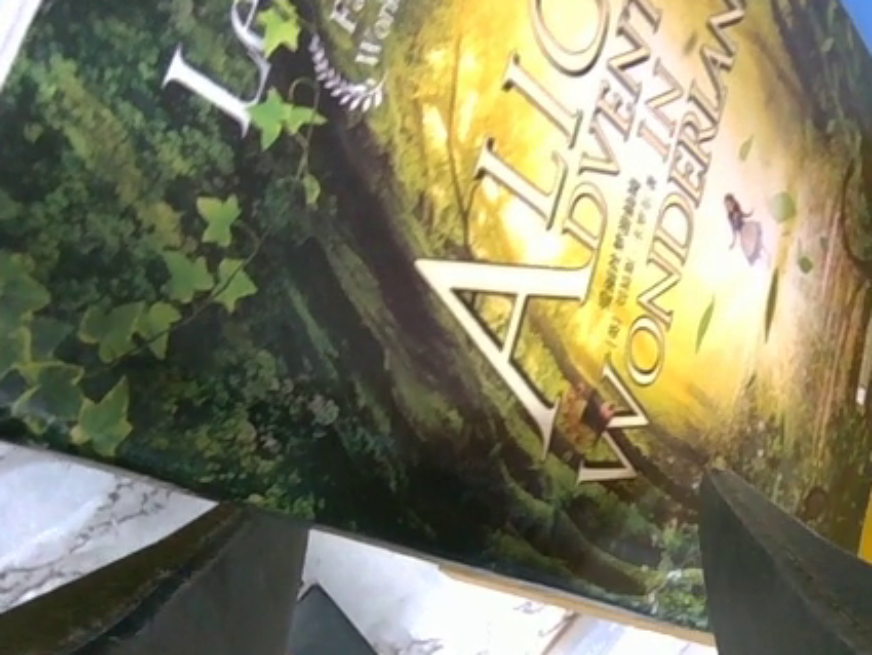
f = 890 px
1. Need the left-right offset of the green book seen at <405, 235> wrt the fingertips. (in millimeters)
left 11 millimeters
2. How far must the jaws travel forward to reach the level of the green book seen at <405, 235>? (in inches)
0.4 inches
